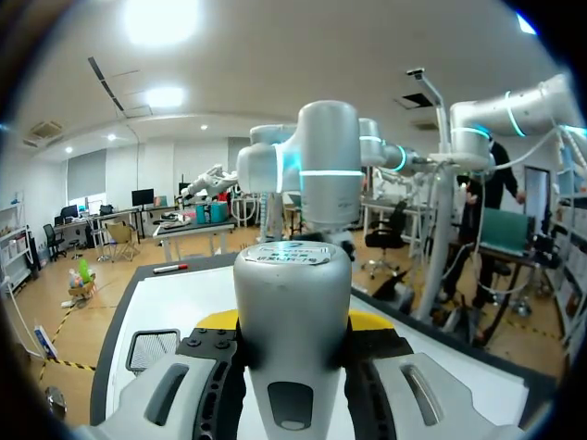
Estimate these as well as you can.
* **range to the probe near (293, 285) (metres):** 0.07
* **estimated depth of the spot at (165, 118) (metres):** 2.83
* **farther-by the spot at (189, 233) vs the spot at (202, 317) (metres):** 1.03
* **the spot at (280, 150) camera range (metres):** 0.36
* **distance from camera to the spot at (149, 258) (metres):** 2.66
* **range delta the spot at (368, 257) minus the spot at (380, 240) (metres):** 0.71
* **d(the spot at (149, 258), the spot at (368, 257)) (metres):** 3.63
